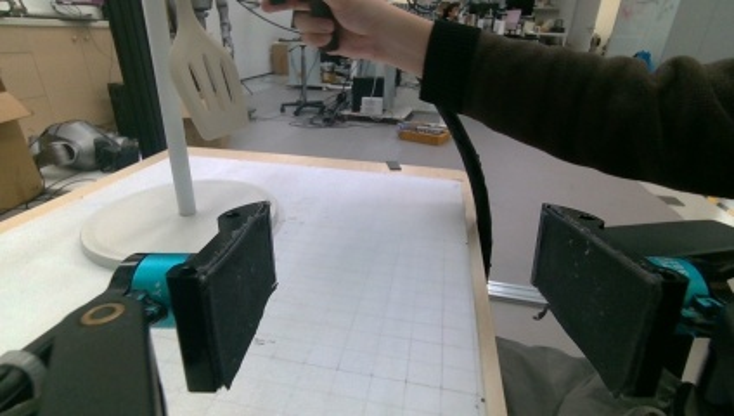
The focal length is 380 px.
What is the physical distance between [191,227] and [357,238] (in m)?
0.18

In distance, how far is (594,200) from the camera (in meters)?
2.22

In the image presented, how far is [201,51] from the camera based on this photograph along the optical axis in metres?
0.36

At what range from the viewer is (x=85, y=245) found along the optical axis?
37.2 cm

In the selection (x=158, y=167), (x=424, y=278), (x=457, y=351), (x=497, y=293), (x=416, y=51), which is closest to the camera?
(x=457, y=351)

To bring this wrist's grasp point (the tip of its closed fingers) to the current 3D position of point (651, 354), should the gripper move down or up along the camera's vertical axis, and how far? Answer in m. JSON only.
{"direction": "down", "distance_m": 0.018}

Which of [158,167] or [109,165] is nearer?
[158,167]

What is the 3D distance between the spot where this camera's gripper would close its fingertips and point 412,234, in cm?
32.6

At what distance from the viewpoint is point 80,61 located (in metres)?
2.64

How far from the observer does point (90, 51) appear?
106.83 inches

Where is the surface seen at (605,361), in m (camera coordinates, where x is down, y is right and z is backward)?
(0.030, 0.046, -0.073)

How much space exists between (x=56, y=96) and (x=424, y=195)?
299.5cm

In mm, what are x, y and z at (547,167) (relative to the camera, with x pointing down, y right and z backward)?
(-296, 1315, -2726)

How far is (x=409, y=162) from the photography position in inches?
101.27

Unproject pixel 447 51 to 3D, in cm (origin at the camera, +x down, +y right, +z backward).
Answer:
(-16.4, 8.4, -39.3)

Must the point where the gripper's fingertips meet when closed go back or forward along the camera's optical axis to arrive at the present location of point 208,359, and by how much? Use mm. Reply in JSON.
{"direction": "back", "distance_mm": 49}

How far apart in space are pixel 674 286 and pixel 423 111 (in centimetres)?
394.7

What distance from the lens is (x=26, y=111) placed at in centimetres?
173.9

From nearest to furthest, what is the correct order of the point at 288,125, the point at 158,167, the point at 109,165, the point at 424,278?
1. the point at 424,278
2. the point at 158,167
3. the point at 109,165
4. the point at 288,125

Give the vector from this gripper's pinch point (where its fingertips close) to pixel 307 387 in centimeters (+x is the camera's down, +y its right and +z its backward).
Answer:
(11.2, -4.9, -13.5)

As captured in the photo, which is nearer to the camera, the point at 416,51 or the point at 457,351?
the point at 457,351

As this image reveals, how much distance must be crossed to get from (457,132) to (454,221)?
11.2cm

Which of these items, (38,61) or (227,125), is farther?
(38,61)

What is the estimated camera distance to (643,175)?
14.68 inches

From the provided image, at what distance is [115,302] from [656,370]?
93 mm

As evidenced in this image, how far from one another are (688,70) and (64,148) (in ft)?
8.58

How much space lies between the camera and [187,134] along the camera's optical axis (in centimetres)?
248.9
